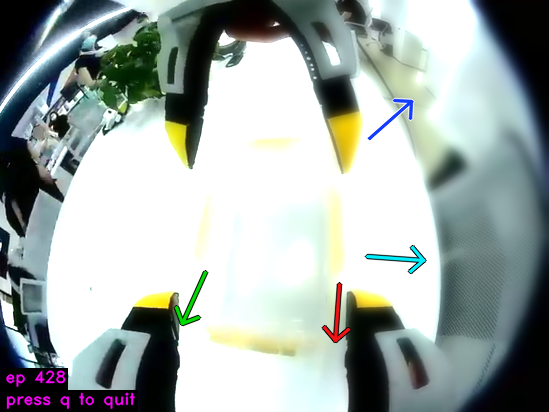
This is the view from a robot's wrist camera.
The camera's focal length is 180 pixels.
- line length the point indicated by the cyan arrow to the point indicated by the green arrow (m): 0.31
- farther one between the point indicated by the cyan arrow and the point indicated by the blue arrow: point indicated by the blue arrow
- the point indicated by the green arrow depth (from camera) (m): 0.17
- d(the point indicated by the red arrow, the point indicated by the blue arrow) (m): 2.33
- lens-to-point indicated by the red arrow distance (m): 0.14
